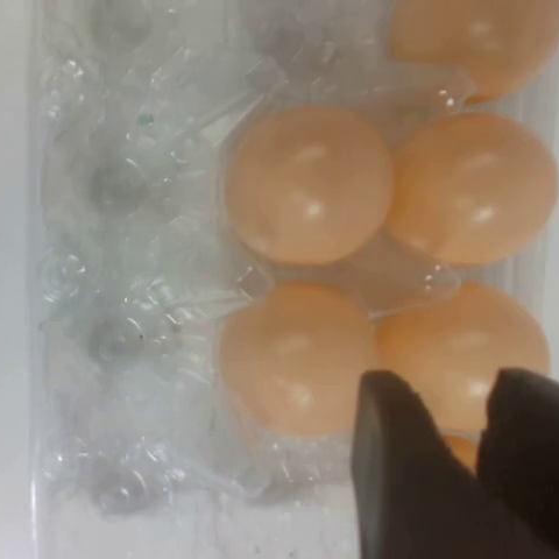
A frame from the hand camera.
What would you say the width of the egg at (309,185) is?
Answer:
roughly 4.8 cm
